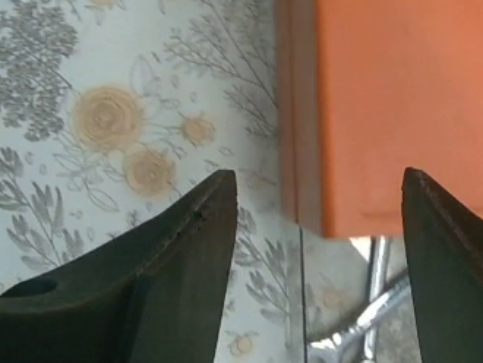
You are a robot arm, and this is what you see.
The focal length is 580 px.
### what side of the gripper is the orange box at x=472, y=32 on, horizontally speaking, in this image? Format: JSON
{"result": "right"}

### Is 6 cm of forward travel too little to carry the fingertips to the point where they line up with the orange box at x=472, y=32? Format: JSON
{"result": true}

